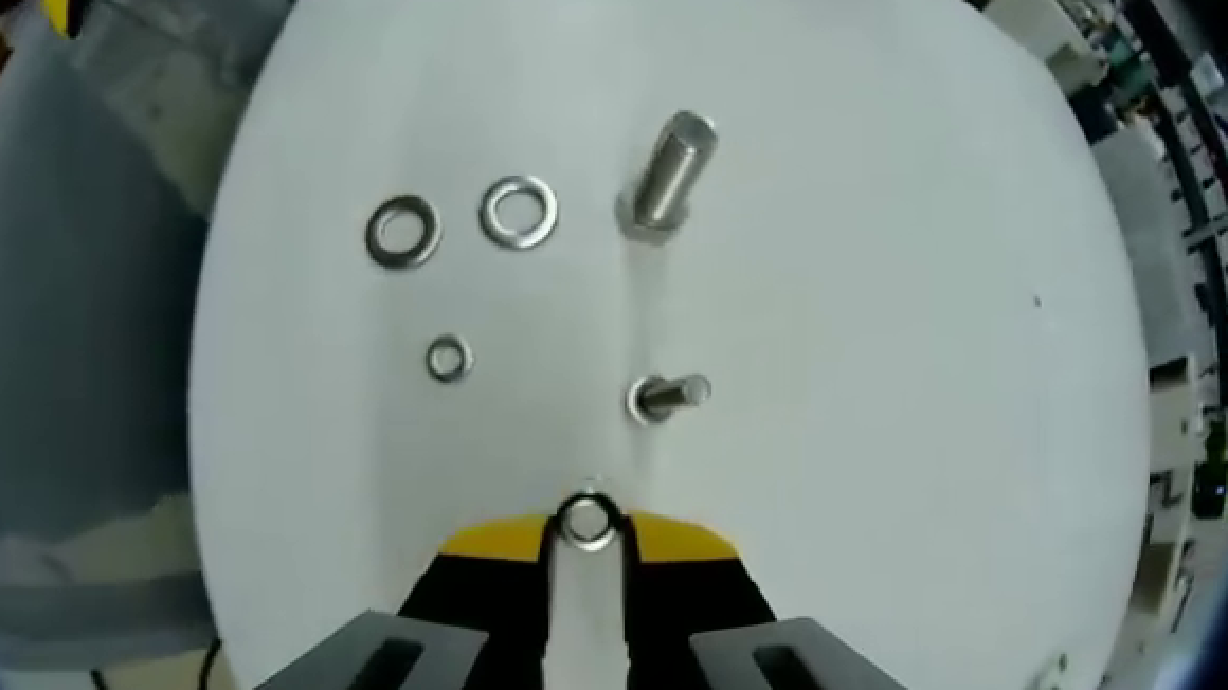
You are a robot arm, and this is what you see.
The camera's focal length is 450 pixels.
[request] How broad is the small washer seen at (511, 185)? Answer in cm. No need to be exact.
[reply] about 3 centimetres
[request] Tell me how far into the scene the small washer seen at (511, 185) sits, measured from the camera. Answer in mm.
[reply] about 200 millimetres
